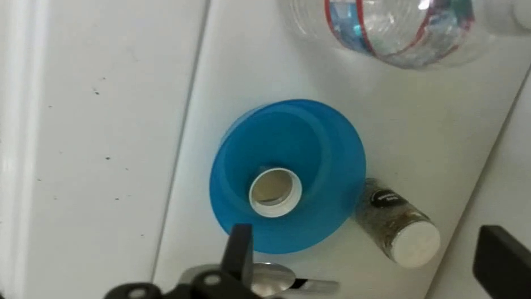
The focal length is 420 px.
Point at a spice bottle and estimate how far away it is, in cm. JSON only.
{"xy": [400, 228], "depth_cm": 30.3}
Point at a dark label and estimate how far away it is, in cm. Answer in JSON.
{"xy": [385, 198], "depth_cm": 33.7}
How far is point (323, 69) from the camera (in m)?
0.33
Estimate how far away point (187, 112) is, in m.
0.31
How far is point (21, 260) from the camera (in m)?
0.33
